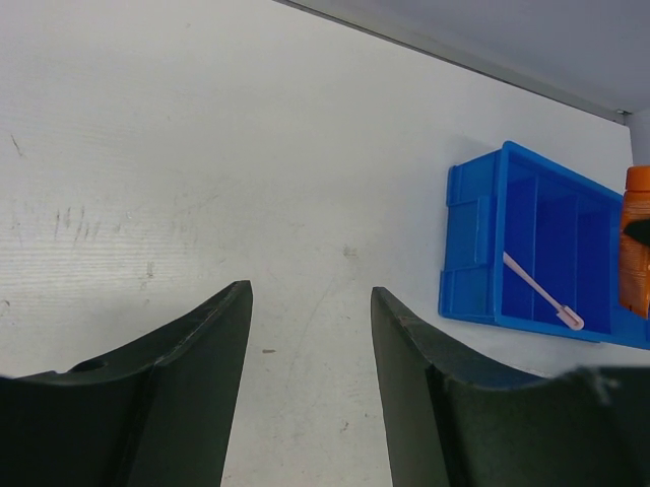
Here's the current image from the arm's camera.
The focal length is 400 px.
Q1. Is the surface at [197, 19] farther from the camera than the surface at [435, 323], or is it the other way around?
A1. The surface at [435, 323].

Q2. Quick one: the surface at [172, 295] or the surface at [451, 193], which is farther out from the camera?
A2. The surface at [451, 193].

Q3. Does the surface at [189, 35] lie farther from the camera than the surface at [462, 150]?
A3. No.

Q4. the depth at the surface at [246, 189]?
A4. Approximately 14.7 inches.

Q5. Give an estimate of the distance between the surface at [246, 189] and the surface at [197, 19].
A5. Approximately 6.5 inches.

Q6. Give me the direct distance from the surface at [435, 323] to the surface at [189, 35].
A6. Approximately 15.5 inches.

